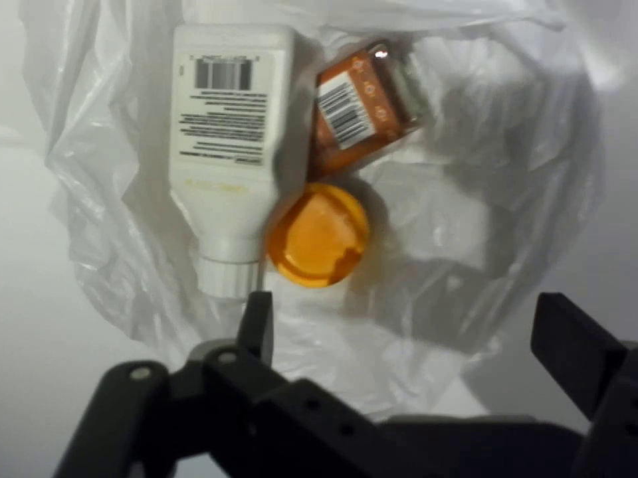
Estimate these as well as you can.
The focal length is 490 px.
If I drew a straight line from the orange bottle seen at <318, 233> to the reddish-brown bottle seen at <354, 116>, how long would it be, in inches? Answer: 2.6 inches
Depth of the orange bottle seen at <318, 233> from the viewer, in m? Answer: 0.261 metres
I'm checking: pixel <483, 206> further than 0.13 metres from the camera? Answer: yes
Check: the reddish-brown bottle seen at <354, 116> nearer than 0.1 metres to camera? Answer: no
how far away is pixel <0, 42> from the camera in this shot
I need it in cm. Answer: 29.1 centimetres
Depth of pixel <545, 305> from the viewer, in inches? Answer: 6.0 inches
